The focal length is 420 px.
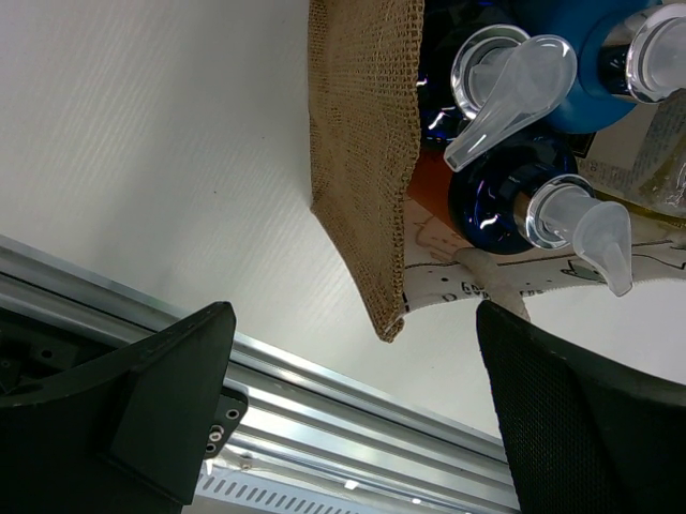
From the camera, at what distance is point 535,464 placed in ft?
0.33

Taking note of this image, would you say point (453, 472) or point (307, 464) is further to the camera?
point (453, 472)

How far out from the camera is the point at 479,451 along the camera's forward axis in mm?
449

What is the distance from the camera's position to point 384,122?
14.7 cm

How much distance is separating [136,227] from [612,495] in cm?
27.9

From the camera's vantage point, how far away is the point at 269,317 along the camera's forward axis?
323mm

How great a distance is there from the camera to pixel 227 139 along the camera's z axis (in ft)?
0.86

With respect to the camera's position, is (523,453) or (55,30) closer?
(523,453)

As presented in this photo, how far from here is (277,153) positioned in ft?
0.90

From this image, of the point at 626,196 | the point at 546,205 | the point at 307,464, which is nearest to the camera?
the point at 546,205

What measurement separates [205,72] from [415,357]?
0.904 ft

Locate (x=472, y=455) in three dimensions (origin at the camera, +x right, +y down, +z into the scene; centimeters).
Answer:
(13.3, 21.4, 44.8)

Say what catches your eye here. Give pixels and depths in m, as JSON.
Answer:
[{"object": "bag", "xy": [364, 161], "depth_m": 0.173}]

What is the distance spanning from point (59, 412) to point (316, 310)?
266 mm

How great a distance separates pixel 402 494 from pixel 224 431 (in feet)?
0.71

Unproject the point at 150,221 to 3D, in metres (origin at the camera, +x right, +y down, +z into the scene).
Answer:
(-0.130, -0.024, 0.273)

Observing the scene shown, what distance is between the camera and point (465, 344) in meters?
0.38

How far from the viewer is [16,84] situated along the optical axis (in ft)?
0.75
